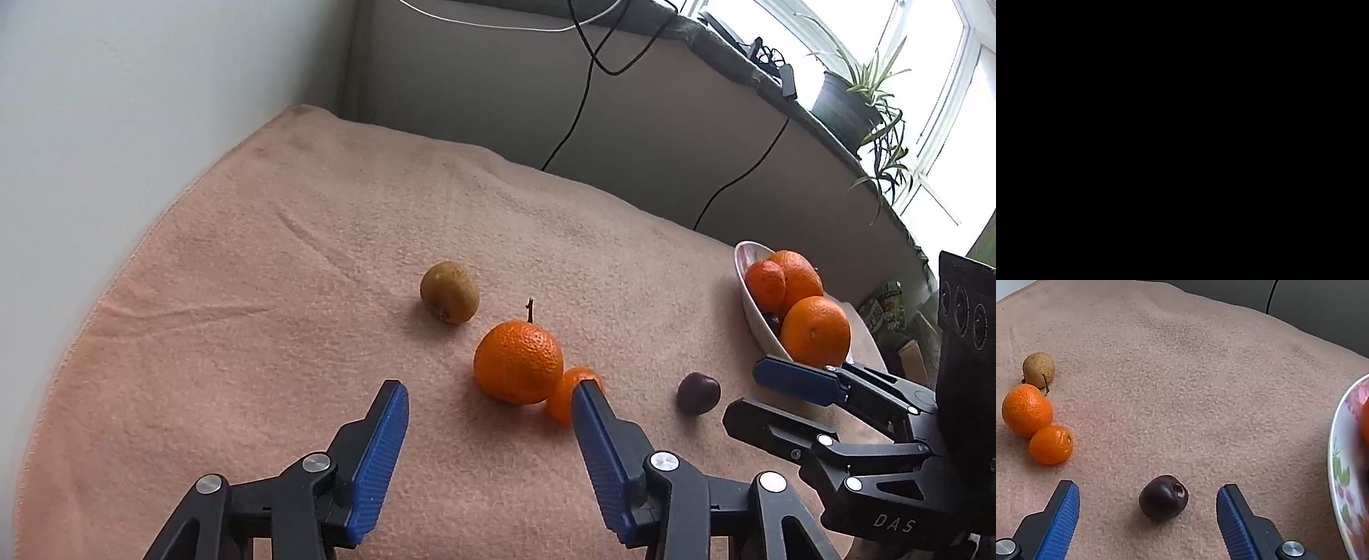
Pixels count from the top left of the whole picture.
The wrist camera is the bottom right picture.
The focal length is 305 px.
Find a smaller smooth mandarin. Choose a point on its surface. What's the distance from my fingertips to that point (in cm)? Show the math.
Where the fingertips would meet: at (1147, 495), depth: about 12.9 cm
Smaller smooth mandarin: at (1050, 444), depth: about 17.7 cm
Ahead = object depth - fingertip depth = 17.7 - 12.9 = 4.8 cm
Right of the fingertips: about -5.8 cm
Down from the fingertips: about -1.7 cm
Distance = sqrt(ahead^2 + right^2 + down^2) = sqrt(4.8^2 + (-5.8)^2 + (-1.7)^2) = 7.7 cm
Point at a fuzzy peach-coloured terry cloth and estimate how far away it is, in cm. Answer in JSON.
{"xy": [1193, 377], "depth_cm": 21.6}
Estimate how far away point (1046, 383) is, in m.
0.228
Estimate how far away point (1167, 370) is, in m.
0.225
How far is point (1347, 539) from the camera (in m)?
0.099
